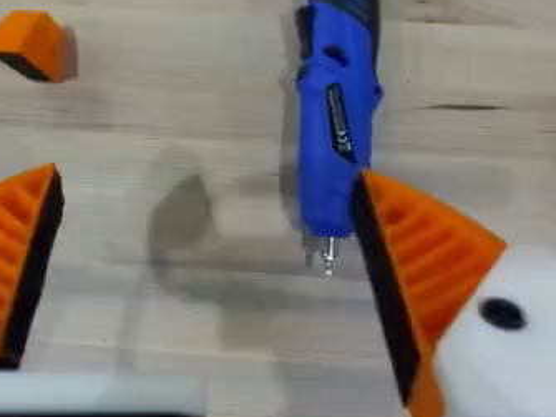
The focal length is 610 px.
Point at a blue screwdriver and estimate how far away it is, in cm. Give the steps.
Location: (339, 17)
Edge pixels: (301, 101), (379, 100)
Apparent span = sqrt((379 - 301)^2 + (101 - 100)^2) = 78 px
True span ≈ 5.0 cm
Distance from the camera = focal length * true span / apparent span = 610 * 5.0 / 78 = 39.1 cm
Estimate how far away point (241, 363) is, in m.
0.408
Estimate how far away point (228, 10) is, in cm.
43.1
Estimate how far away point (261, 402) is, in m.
0.406
